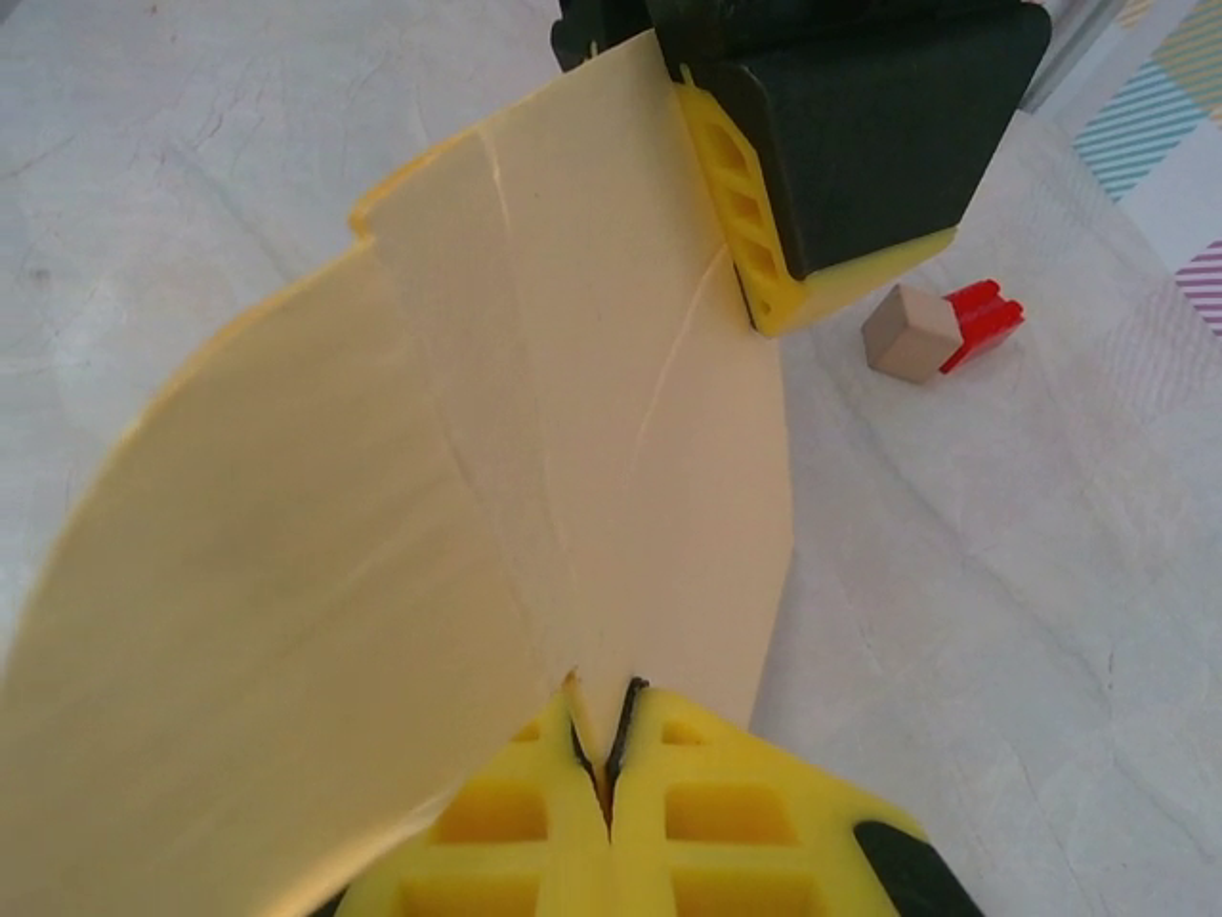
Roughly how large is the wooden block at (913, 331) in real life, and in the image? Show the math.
Physical size ≈ 4.3 cm
Endpoints: (879, 369), (942, 300)
Apparent size = √((942 − 879)² + (369 − 300)²) = 93 px
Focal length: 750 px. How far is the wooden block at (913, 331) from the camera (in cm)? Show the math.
Distance from the camera = focal length × physical size ÷ apparent size = 750 × 4.3 ÷ 93 = 34.7 cm
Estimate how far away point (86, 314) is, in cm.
23.2
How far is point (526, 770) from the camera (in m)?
0.072
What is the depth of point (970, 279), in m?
0.439
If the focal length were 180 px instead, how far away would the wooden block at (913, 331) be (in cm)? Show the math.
Distance from the camera = focal length × physical size ÷ apparent size = 180 × 4.3 ÷ 93 = 8.3 cm
